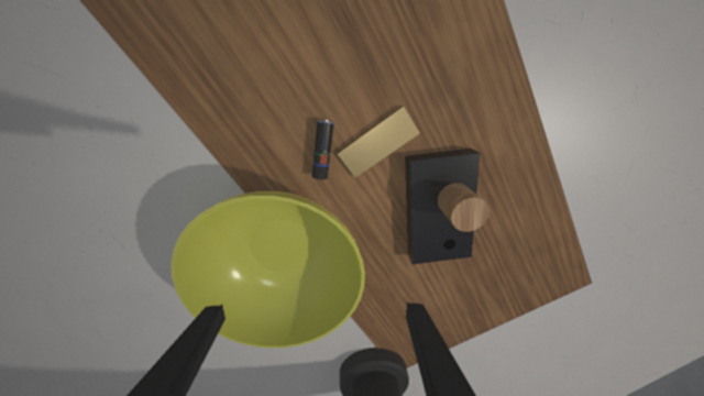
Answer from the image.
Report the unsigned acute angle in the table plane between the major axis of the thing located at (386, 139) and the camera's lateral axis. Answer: About 35°.
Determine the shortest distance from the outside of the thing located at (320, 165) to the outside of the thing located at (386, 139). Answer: About 6 mm.
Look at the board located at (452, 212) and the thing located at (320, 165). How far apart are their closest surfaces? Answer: About 68 mm.
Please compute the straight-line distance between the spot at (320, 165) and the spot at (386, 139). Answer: About 62 mm.
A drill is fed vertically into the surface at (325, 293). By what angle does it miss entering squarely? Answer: About 51°.
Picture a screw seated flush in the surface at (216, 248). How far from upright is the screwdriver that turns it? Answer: About 46°.
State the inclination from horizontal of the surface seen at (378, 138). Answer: About 0°.
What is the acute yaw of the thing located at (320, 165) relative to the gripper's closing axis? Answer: About 82°.
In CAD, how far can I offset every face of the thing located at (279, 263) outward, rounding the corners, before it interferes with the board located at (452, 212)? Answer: About 58 mm.
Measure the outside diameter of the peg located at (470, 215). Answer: About 31 mm.
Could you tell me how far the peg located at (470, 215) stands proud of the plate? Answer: About 33 mm.
